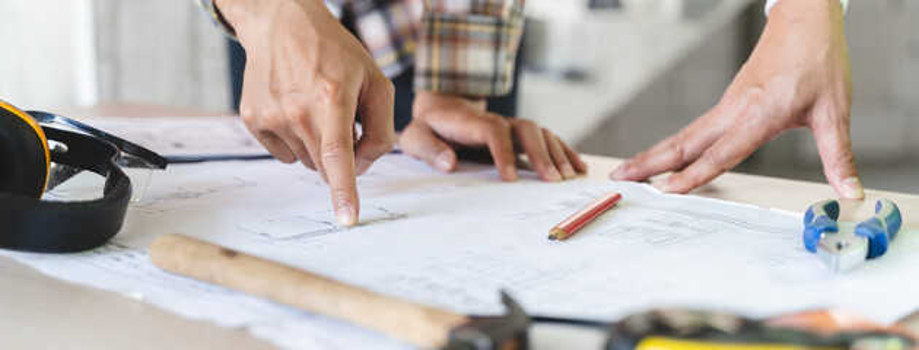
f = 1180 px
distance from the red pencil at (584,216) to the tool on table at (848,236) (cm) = 22
